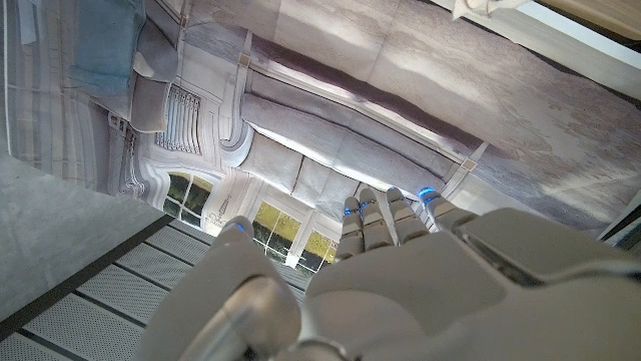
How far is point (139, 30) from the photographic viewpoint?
63.3cm

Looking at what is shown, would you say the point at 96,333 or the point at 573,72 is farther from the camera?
the point at 96,333

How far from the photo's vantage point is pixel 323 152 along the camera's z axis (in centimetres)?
64.7

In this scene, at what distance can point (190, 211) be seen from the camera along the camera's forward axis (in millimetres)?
814

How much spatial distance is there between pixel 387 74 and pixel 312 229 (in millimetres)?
463

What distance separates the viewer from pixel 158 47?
596 mm

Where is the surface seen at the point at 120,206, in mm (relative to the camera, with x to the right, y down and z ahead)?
(-1170, 78, 1293)

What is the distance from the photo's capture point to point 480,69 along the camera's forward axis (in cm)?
46.7

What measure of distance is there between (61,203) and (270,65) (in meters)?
1.179

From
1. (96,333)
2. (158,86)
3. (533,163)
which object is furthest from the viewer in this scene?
(96,333)

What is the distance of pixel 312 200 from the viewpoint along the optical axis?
733mm

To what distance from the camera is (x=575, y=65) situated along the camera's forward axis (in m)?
0.426

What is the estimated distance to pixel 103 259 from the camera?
50.55 inches

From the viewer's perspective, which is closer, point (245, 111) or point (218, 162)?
point (245, 111)

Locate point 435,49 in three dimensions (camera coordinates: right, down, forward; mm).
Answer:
(241, -276, 470)

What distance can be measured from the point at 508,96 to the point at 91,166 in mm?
1330

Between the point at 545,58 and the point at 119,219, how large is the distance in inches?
74.81

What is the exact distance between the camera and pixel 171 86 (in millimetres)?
609

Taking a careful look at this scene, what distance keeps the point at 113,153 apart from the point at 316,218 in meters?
0.767

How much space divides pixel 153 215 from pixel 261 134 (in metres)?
1.438

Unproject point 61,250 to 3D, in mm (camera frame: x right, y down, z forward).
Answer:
(-1240, 257, 1059)

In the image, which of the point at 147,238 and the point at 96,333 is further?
the point at 147,238

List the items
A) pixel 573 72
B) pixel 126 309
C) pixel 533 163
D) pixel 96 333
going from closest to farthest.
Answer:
pixel 573 72
pixel 533 163
pixel 96 333
pixel 126 309
